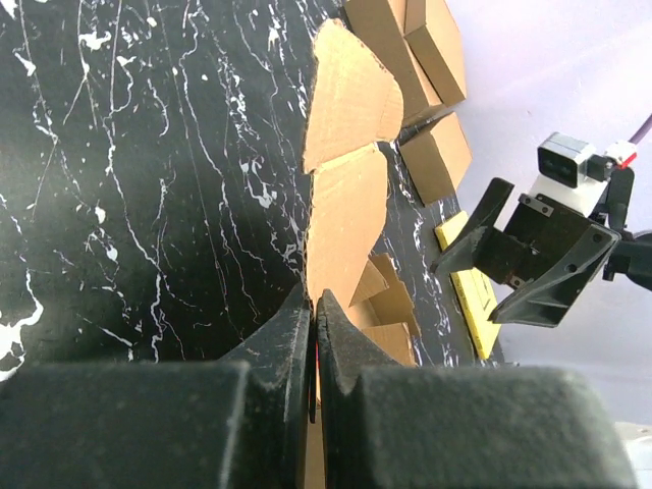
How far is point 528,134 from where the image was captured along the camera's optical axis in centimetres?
72.0

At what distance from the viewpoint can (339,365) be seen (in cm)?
7.7

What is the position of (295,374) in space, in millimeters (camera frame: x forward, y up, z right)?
(75, -24, -4)

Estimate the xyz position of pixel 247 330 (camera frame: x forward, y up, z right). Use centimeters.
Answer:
(27.2, -5.7, -4.9)

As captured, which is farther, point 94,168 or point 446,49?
point 446,49

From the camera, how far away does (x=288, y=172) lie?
14.05 inches

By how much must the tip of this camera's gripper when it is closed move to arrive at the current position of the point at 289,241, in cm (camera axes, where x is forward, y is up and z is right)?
(18.4, 2.3, -2.2)

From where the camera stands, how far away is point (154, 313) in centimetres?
22.3

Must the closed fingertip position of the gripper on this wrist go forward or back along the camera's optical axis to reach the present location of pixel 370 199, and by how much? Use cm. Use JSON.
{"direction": "forward", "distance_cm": 5.6}

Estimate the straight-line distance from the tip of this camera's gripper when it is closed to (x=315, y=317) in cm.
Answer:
2.8

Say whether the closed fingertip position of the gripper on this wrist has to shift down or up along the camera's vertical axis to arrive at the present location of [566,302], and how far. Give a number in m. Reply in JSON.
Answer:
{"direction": "down", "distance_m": 0.031}

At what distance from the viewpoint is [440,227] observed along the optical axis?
60.3cm

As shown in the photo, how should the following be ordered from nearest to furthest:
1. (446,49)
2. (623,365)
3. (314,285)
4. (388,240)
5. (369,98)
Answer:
(314,285)
(369,98)
(388,240)
(446,49)
(623,365)

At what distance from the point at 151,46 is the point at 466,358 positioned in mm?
539

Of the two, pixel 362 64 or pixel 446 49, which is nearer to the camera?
pixel 362 64

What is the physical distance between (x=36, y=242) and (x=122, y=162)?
0.069 metres

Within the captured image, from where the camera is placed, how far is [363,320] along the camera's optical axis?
37.8 centimetres

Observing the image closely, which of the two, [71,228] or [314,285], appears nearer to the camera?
[314,285]

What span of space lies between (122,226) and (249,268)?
0.093 meters

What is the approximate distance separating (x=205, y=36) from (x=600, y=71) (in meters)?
0.664

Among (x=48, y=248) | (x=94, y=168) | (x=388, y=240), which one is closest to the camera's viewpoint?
(x=48, y=248)

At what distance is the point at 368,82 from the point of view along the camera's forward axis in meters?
0.151

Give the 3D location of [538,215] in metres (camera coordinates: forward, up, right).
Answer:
(0.396, 0.032, 0.219)

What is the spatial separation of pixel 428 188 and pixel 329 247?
47.2 centimetres

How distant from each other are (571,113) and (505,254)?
0.440 m

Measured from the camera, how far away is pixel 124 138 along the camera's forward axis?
0.778ft

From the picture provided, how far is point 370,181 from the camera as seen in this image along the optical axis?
0.198 m
